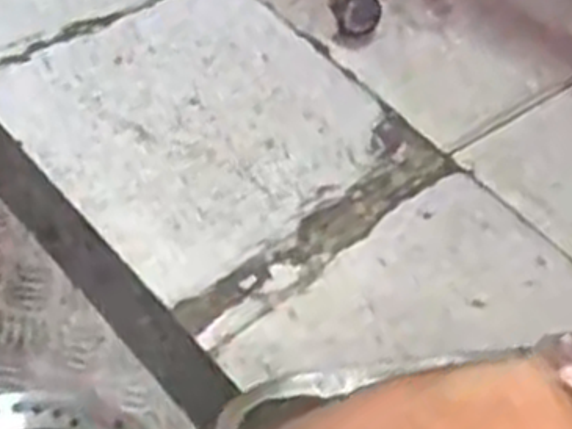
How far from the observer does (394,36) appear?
1.056 metres

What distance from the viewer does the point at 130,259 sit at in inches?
33.23

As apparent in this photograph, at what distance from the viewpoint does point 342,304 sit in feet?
2.768

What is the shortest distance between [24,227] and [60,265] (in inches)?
1.75

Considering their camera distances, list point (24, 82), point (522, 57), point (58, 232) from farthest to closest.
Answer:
point (522, 57) > point (24, 82) > point (58, 232)

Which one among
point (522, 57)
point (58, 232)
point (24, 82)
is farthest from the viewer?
point (522, 57)

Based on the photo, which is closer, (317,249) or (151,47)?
(317,249)

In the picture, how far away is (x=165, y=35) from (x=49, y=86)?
0.416 feet

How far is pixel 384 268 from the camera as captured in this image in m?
0.875

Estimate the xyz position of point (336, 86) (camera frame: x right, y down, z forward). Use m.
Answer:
(0.044, -0.112, 1.002)

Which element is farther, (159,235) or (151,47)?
(151,47)

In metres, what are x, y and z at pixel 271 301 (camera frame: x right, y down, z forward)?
(-0.010, 0.063, 0.841)

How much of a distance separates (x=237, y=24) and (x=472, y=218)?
292 millimetres

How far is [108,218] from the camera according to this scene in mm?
874

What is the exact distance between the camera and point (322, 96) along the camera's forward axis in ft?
3.249

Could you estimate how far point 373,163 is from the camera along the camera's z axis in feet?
3.093

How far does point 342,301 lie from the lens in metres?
0.847

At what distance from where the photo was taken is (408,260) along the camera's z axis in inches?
34.82

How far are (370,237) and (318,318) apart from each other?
9.3 cm

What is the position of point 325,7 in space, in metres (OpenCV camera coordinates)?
(0.037, -0.195, 1.072)

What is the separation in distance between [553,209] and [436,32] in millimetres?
225

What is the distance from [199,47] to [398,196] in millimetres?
237

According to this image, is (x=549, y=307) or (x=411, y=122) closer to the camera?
(x=549, y=307)
